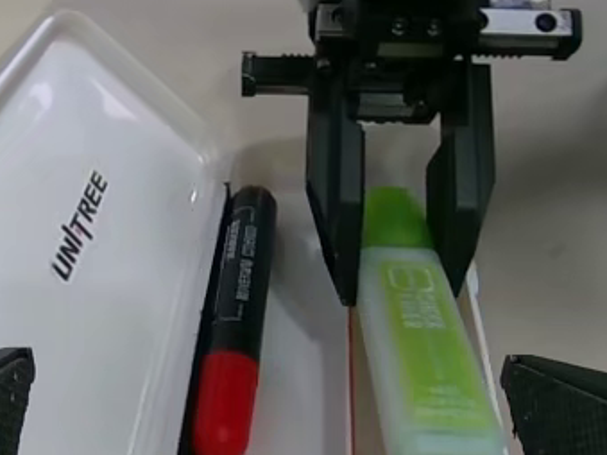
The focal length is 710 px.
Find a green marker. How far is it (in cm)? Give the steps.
Position in the image: (425, 366)
Endpoints: (366, 352), (466, 331)
Size in pixels = √((466 - 366)² + (352 - 331)²) = 102 px
Actual size ≈ 2.6 cm
Distance from the camera = focal length · actual size / size in pixels = 710 · 2.6 / 102 = 18.1 cm
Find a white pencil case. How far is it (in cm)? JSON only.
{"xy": [83, 237], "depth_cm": 21.4}
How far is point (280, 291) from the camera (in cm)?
24.3
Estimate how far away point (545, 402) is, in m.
0.09
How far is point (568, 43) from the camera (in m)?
0.21
